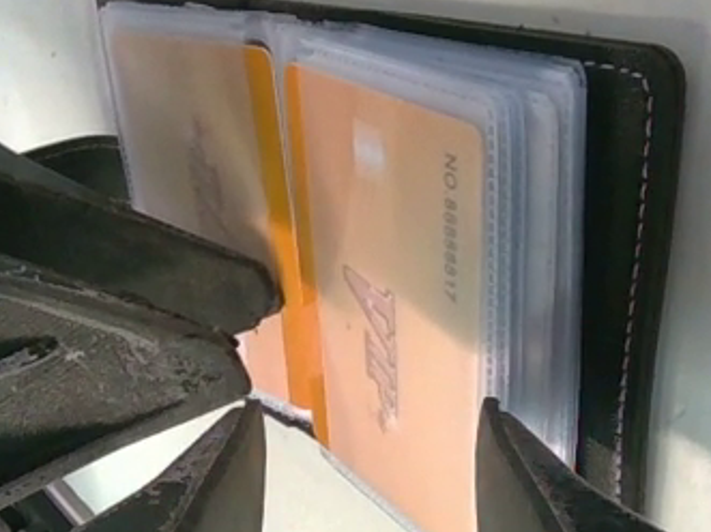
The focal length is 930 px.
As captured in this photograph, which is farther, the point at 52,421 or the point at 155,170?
the point at 155,170

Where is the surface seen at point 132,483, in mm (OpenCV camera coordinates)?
(-90, 88, 370)

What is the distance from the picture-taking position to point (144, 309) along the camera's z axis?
0.564ft

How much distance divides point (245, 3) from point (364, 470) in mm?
101

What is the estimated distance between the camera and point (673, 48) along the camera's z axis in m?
0.124

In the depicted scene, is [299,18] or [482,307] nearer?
[482,307]

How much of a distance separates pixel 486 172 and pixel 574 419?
0.145 ft

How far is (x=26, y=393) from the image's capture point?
0.573ft

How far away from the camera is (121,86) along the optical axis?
9.30 inches

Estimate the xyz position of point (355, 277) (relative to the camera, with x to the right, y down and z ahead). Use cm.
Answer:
(0.0, 0.3, 17.6)

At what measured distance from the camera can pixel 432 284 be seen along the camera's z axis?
0.155 metres

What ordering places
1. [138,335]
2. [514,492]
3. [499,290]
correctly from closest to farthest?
[514,492], [499,290], [138,335]

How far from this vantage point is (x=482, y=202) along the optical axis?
13.7 cm

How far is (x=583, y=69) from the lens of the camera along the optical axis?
0.131 m

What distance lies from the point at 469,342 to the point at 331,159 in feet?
0.144

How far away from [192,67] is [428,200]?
81 mm

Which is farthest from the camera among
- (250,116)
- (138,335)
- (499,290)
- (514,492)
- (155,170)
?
(155,170)

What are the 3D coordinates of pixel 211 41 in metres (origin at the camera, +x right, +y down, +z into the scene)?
(-0.030, -0.046, 0.196)

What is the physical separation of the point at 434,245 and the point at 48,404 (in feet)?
0.265

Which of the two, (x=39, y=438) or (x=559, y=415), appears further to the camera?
(x=39, y=438)

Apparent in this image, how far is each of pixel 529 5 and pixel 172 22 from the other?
0.311 ft

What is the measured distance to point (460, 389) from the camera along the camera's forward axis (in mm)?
156

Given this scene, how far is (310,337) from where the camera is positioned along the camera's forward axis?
0.659ft
